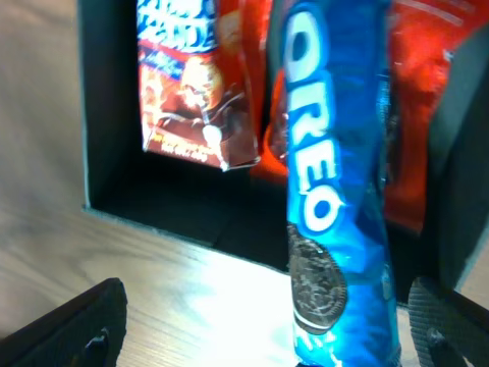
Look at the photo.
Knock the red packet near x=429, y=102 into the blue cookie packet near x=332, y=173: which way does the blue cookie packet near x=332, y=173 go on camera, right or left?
left
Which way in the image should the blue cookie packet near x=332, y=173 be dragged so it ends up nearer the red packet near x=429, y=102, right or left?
right
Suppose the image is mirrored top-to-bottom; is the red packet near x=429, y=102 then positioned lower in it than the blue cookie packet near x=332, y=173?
yes
